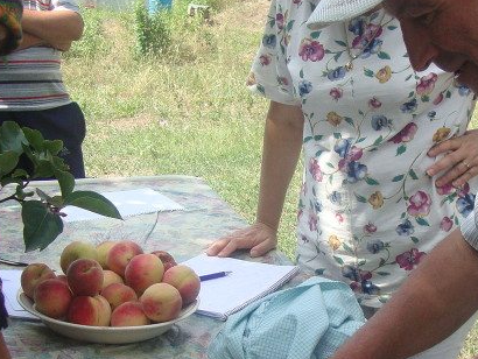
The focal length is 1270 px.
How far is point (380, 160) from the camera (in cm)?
219.3
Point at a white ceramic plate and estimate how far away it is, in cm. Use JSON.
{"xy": [104, 330], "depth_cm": 189.8}
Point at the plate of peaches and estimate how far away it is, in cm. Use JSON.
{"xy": [110, 293], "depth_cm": 195.6}
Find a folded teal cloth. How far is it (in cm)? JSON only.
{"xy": [281, 346], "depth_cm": 180.6}
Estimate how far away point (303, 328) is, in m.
1.81
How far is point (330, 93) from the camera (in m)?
2.20
